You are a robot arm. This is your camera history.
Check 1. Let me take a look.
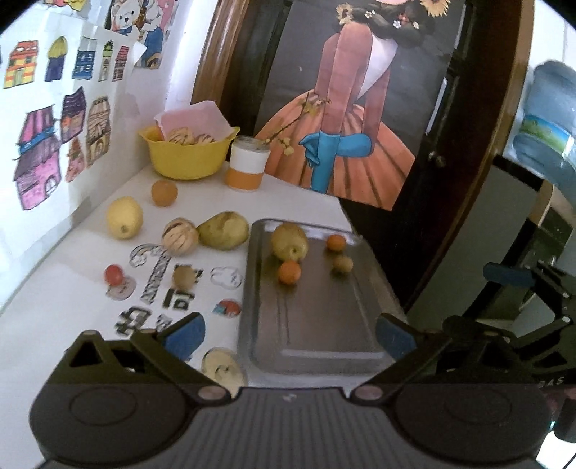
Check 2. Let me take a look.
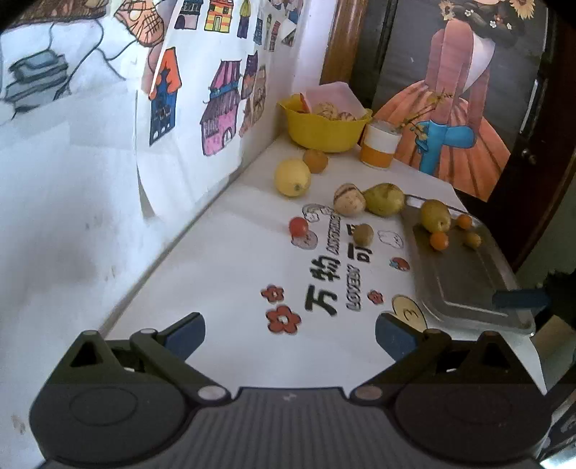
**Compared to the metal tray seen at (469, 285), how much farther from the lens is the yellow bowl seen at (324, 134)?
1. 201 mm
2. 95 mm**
1

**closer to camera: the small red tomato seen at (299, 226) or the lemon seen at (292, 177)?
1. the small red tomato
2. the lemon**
1

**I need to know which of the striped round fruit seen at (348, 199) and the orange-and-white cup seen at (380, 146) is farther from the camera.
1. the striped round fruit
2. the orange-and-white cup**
2

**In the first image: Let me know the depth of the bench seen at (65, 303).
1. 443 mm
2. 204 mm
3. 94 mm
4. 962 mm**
2

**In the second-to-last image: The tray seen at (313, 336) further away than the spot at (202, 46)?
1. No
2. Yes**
1

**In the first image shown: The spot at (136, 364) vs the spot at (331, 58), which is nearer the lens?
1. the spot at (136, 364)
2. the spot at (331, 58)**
1

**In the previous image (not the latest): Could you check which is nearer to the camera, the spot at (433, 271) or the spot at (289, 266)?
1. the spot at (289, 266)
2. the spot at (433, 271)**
1

